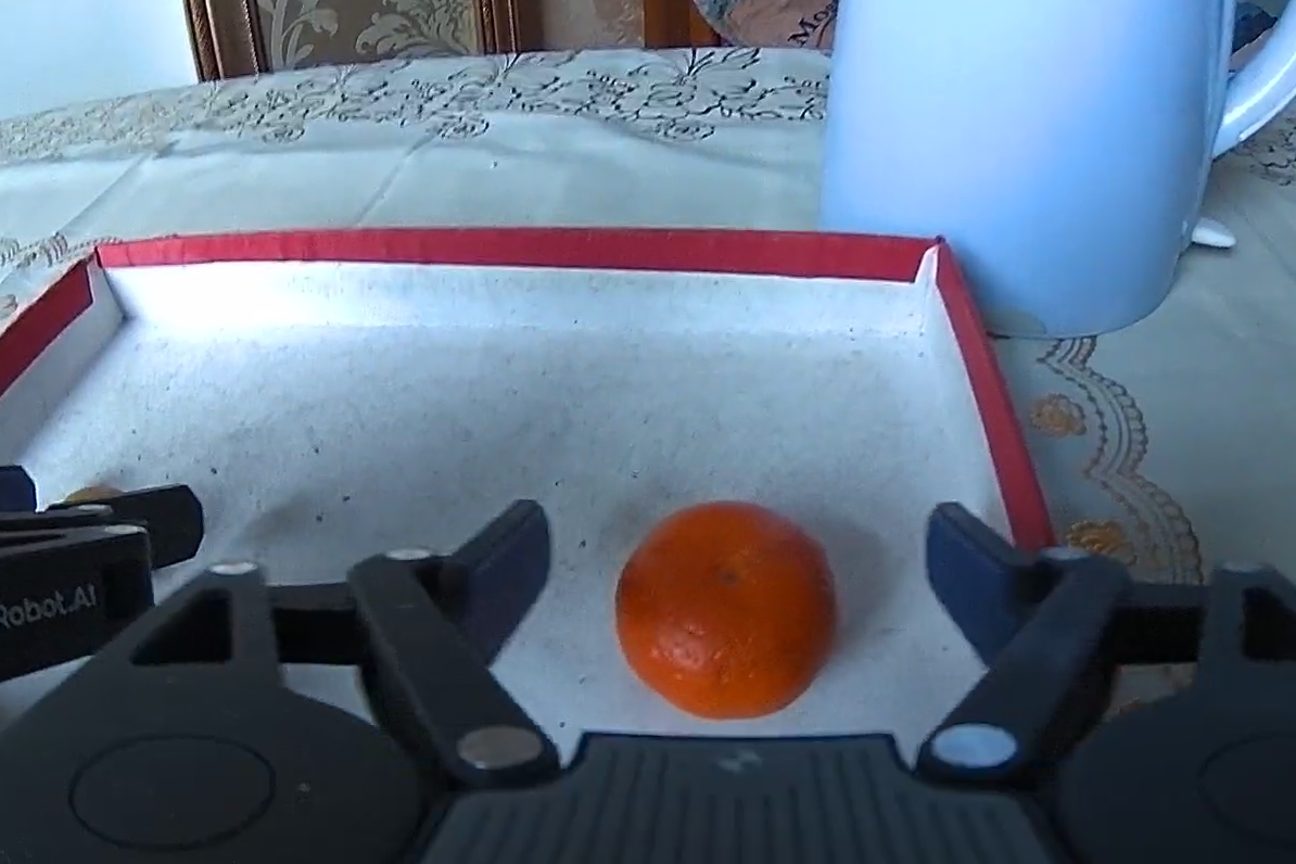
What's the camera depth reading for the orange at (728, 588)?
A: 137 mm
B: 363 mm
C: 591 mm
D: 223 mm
A
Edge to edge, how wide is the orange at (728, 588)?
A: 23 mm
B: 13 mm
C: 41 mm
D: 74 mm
C
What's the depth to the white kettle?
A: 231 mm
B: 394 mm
A
